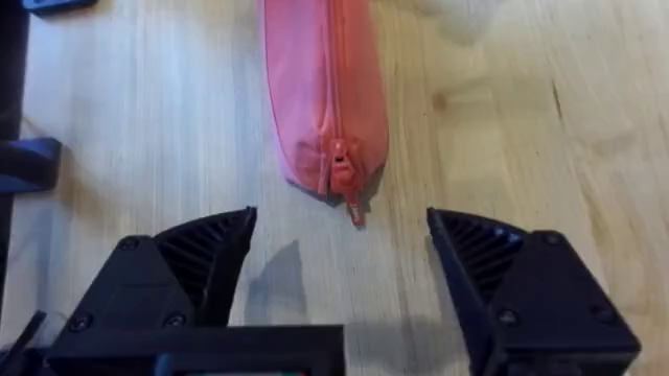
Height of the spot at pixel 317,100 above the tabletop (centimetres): 8.2
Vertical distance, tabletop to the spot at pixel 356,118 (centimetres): 7.2
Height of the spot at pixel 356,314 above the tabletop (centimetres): 0.0
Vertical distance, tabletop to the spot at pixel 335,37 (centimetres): 8.8
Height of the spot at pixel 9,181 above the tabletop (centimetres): 2.1
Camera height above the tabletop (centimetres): 28.4
